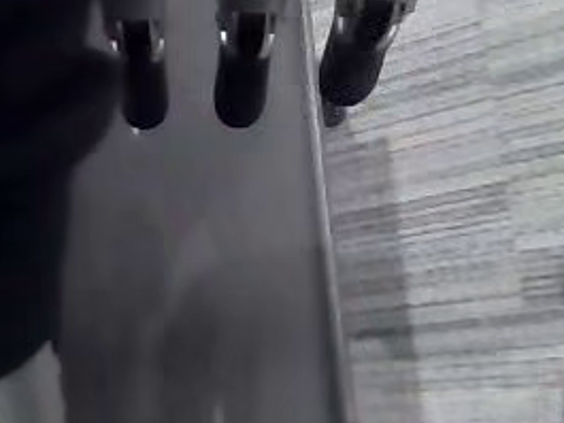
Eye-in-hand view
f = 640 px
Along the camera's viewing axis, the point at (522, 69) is 26.8 in out.
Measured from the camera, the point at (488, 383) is 24.5 in away.
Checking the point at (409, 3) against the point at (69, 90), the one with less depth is the point at (69, 90).
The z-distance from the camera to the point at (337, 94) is 7.0 in.
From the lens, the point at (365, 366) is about 25.9 in away.
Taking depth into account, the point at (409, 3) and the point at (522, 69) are 22.8 in apart.
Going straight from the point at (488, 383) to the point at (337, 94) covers 20.1 in.
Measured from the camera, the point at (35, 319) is 2.6 in away.
